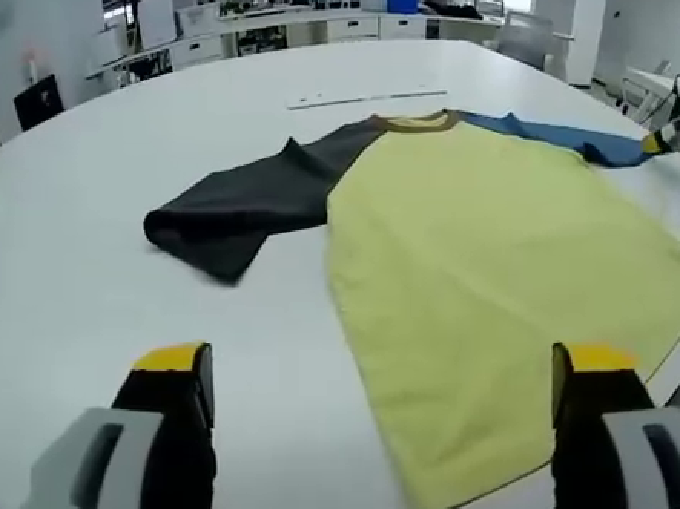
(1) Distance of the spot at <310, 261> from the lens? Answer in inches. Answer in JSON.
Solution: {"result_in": 10.0}
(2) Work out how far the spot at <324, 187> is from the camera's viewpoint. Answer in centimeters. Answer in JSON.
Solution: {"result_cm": 31.6}
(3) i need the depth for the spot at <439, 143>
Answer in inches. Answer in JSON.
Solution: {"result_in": 14.6}
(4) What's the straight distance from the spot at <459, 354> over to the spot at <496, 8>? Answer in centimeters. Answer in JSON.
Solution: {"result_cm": 493.7}
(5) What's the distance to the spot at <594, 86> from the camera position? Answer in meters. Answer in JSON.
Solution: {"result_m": 3.122}
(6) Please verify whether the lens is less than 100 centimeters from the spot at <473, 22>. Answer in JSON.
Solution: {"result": false}
